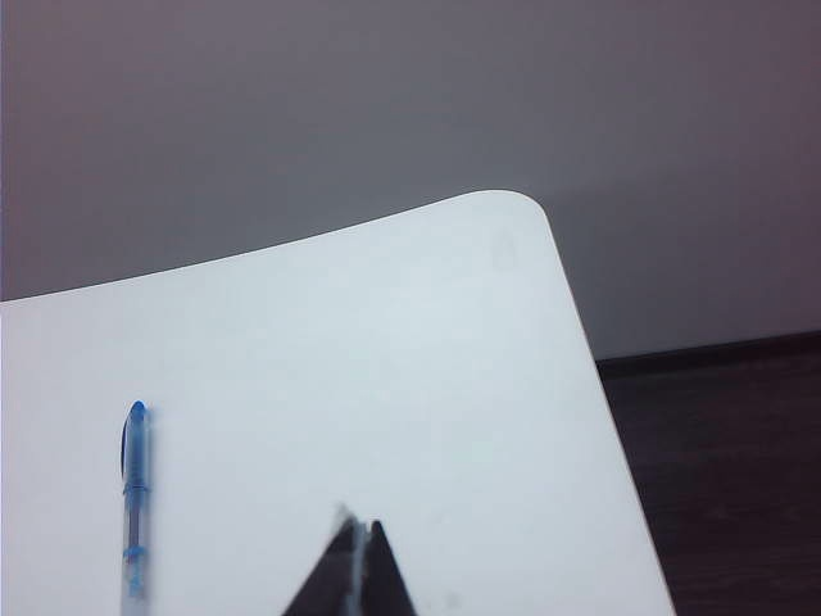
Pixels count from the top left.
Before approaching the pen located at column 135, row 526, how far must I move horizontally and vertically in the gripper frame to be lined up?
In gripper coordinates, pointing the fingers straight at the pen located at column 135, row 526 calls for a shift of 14.1 centimetres left and 17.6 centimetres down.

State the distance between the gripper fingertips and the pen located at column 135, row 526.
The distance separating the pen located at column 135, row 526 from the fingertips is 26.3 centimetres.

